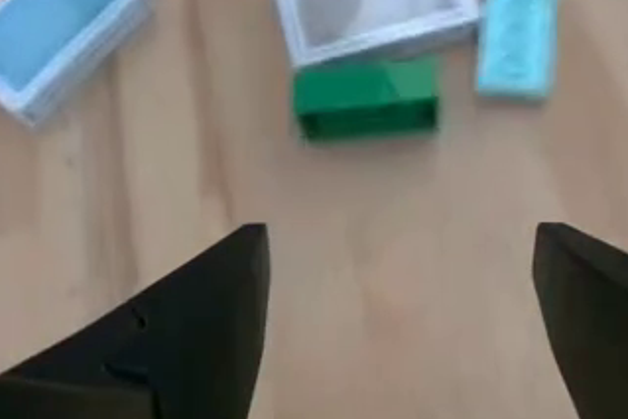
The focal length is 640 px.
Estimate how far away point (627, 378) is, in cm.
7.7
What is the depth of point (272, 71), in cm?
32.1
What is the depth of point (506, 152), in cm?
28.6
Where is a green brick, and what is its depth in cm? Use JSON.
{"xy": [361, 99], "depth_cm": 27.2}
